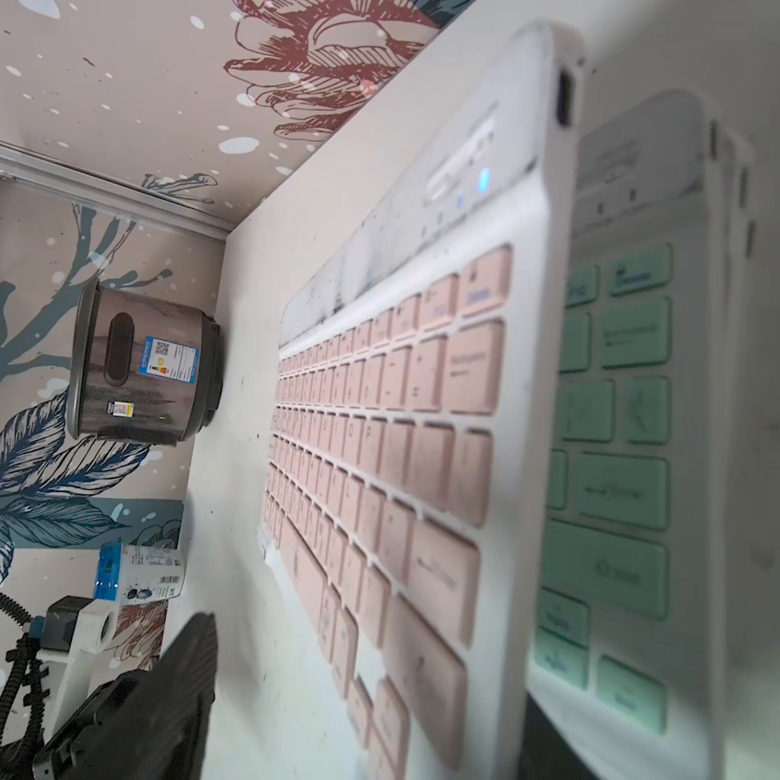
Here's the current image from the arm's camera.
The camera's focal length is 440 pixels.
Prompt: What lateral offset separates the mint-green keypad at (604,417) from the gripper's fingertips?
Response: 6.7 cm right or so.

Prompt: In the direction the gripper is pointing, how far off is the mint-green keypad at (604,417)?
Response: 3.1 cm ahead.

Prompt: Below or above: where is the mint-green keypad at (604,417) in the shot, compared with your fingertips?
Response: In the shot, the mint-green keypad at (604,417) is above the fingertips.

